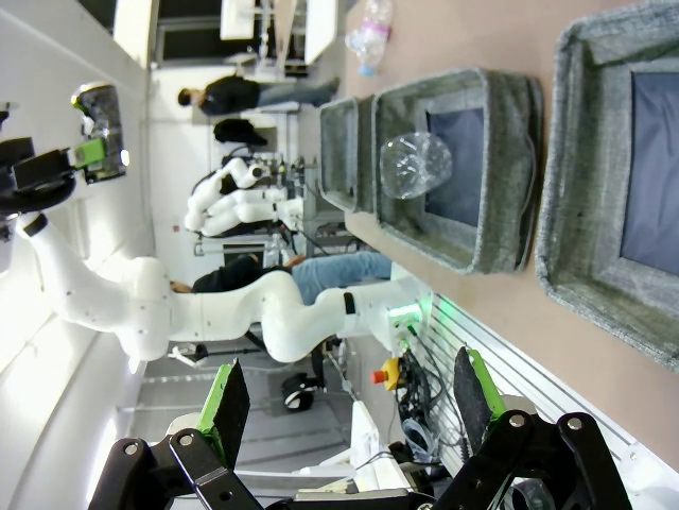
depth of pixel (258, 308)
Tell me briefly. The camera is separated from pixel (258, 308) by 0.894 m.
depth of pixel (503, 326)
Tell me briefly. The camera is separated from pixel (503, 326) by 0.449 m.
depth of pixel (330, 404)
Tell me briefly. The camera is separated from pixel (330, 404) by 4.169 m.
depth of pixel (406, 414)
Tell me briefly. The camera is separated from pixel (406, 414) by 1.011 m.
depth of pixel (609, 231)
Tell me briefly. The camera is separated from pixel (609, 231) by 0.275 m.
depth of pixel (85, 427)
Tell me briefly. The camera is separated from pixel (85, 427) by 2.434 m.
